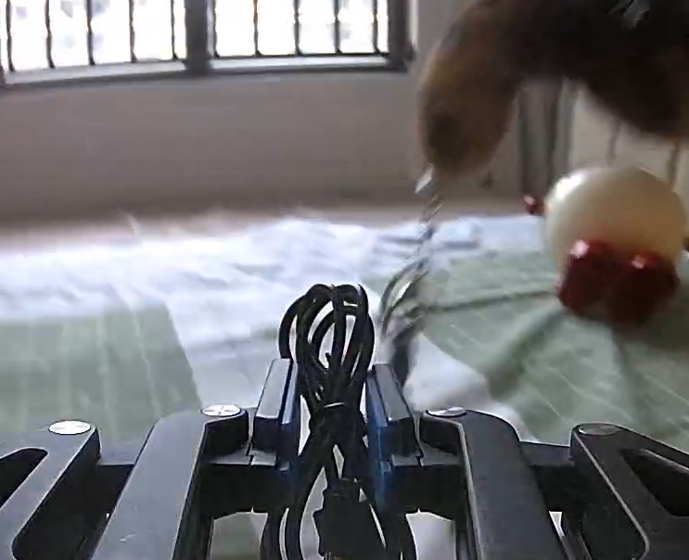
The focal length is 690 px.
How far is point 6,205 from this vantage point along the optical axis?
193.6 cm

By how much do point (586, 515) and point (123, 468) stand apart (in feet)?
0.207

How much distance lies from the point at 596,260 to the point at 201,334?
0.531 m

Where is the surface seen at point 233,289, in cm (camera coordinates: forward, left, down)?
(104.8, 16.8, 1.6)

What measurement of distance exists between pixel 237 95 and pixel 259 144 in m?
0.164

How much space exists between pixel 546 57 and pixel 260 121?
1.978m

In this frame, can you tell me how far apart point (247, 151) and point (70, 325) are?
1287 mm

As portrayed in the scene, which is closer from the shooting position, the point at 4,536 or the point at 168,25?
the point at 4,536

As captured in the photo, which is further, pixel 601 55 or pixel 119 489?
pixel 601 55

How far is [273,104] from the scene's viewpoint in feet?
6.862

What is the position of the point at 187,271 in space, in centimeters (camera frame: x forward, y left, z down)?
(113.0, 25.8, -1.3)

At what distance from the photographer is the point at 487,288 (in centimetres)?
103.5

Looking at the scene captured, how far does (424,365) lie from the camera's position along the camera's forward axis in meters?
0.801

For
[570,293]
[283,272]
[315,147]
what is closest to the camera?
[570,293]

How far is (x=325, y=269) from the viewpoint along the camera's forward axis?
3.686 ft

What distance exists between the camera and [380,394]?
126 mm

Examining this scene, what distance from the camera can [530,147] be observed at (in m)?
2.116

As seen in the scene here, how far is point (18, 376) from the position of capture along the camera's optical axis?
29.97 inches

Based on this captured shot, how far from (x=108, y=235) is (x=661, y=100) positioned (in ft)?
5.294

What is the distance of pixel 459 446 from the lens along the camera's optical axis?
0.329ft

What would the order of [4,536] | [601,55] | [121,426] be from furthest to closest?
[121,426], [601,55], [4,536]

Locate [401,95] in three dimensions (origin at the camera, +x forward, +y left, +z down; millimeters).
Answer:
(2168, -183, -590)
